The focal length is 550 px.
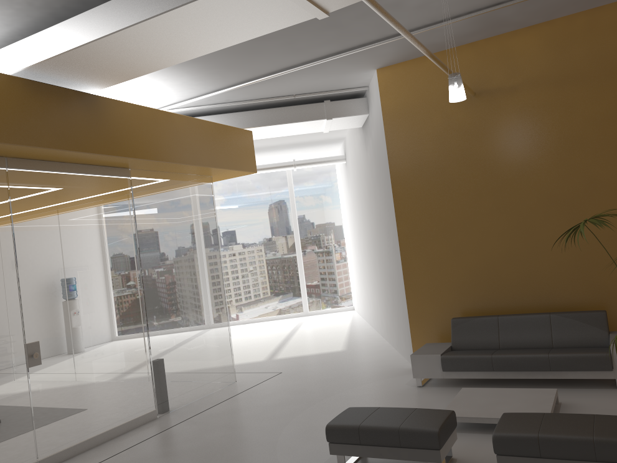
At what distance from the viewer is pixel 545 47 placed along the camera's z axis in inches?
284

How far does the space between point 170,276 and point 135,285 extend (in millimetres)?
664

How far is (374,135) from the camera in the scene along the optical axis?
9204mm

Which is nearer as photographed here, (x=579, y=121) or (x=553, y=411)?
(x=553, y=411)

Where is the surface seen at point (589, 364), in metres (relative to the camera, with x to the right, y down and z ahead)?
(3.10, 1.47, 6.11)

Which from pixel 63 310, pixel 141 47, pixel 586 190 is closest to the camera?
pixel 141 47

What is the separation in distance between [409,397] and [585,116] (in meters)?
4.18

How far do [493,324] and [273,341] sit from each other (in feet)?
20.2

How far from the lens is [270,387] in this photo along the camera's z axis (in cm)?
809

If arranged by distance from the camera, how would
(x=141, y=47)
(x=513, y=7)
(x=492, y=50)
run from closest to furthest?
(x=141, y=47) → (x=513, y=7) → (x=492, y=50)

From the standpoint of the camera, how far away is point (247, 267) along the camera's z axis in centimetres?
1621

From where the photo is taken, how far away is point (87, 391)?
6305 mm

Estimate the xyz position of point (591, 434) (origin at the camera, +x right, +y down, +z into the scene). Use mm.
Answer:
(1964, 1411, 3841)

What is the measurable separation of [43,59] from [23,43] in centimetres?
35

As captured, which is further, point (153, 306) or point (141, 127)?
point (153, 306)

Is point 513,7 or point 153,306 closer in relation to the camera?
point 513,7

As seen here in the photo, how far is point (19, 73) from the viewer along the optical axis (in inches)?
218

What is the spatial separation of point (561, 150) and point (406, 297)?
115 inches

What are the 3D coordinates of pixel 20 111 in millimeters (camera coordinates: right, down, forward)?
(-2841, -1180, 5445)

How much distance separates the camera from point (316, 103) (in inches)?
373

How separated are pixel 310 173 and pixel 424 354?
393 inches

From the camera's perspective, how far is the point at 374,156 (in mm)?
9455

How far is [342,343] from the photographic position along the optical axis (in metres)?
11.0
